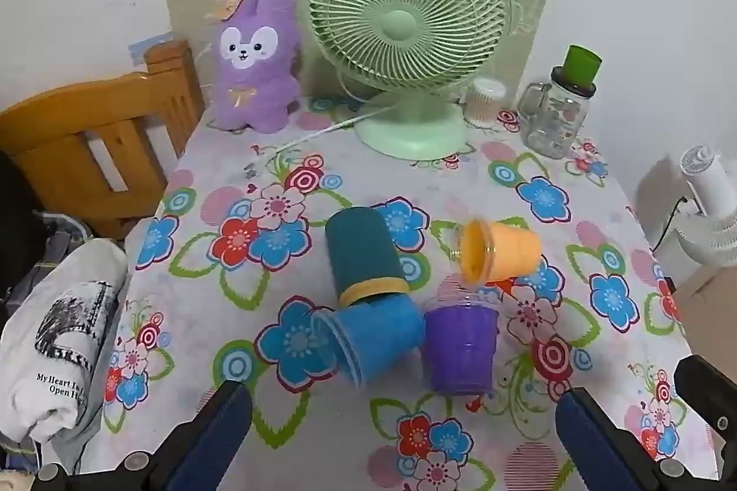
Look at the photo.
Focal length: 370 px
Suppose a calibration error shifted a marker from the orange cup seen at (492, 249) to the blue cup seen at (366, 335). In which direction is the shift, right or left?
Left.
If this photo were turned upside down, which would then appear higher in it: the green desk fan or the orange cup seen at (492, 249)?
The orange cup.
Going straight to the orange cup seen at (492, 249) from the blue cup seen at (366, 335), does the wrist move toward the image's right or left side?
Right.
